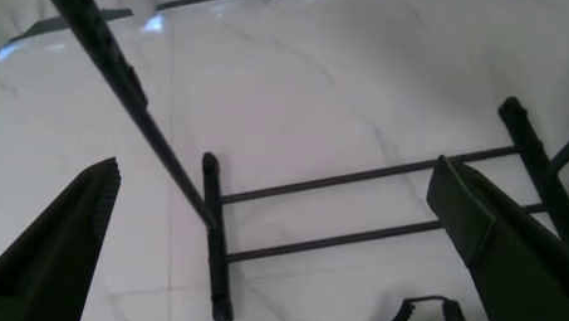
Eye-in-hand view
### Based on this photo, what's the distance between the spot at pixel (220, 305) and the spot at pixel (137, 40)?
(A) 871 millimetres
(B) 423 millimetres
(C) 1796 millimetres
(A) 871 millimetres

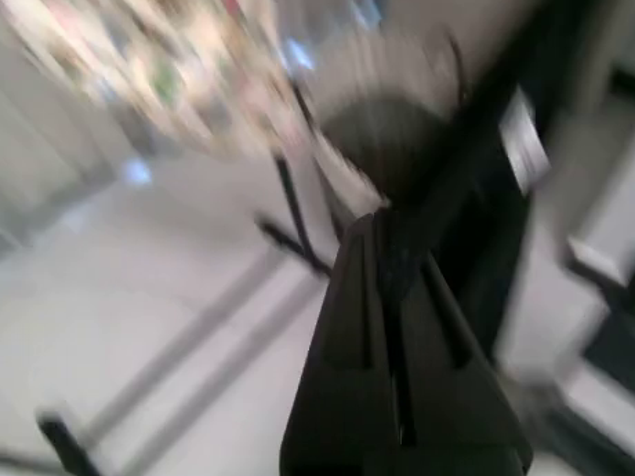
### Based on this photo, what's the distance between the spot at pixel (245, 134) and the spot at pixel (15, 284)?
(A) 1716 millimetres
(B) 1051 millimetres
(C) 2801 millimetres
(B) 1051 millimetres

